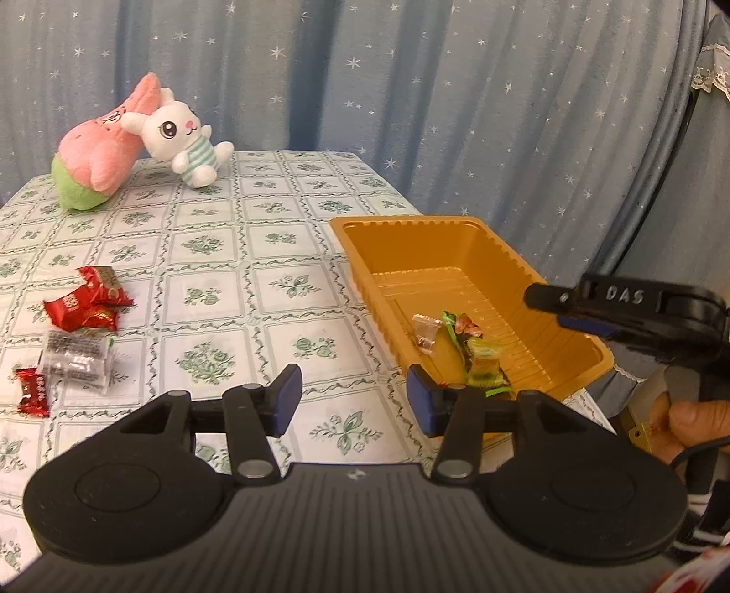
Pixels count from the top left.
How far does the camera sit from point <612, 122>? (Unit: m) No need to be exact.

0.77

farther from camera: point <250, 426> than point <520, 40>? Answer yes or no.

no

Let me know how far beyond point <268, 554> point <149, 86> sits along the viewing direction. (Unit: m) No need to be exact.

0.37

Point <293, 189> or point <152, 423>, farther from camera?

point <293, 189>

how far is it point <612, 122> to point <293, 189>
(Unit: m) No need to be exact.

1.03

